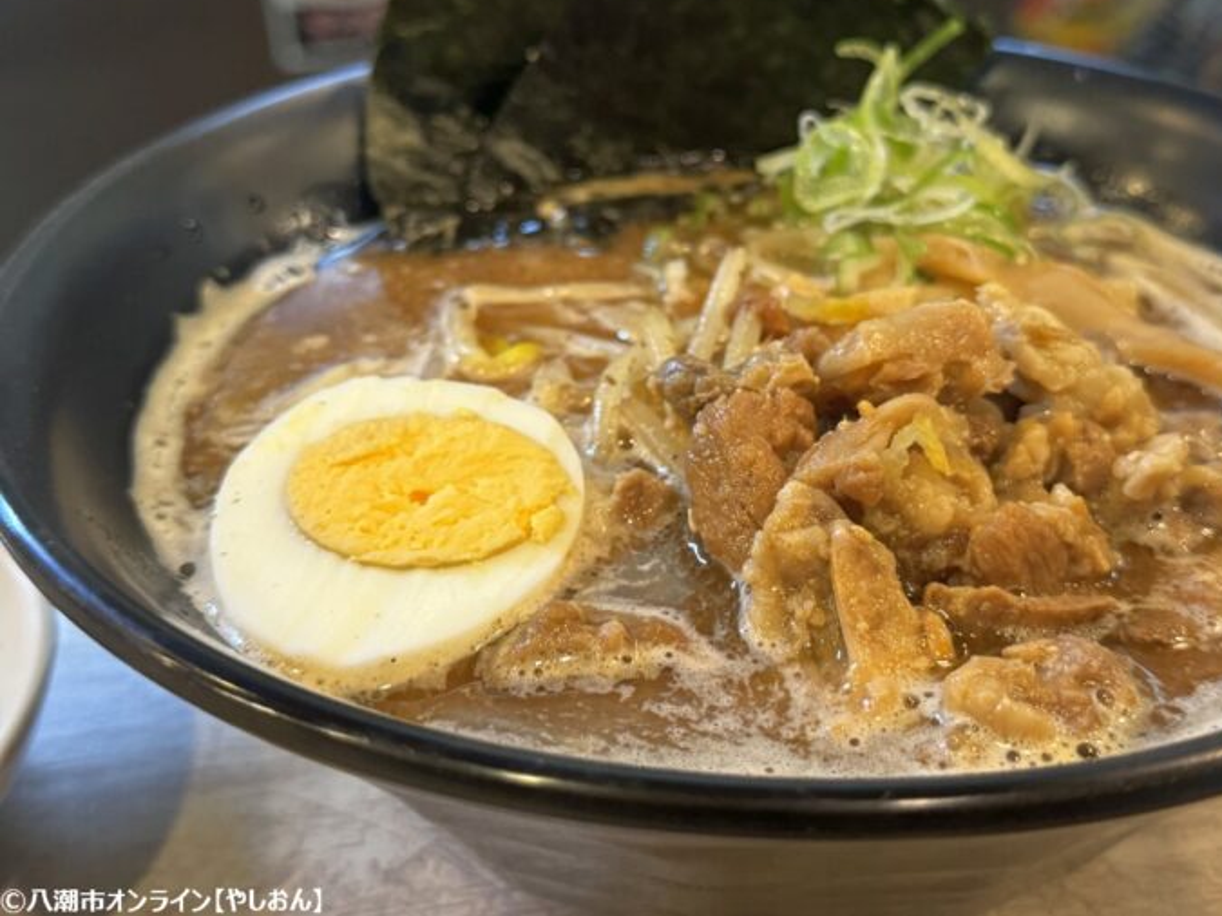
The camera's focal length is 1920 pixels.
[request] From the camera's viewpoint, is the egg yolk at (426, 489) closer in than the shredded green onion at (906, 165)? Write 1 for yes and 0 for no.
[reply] 1
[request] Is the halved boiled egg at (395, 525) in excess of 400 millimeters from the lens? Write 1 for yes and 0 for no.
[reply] 0
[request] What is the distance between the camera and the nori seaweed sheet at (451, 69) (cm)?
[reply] Approximately 32.1 centimeters.
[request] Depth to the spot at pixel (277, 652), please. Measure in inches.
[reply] The camera is 9.2 inches from the spot at pixel (277, 652).
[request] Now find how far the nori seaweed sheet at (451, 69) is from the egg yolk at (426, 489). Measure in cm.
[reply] About 9.7 centimeters apart.
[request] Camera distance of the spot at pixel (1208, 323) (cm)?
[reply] It's roughly 29.8 centimeters from the lens.
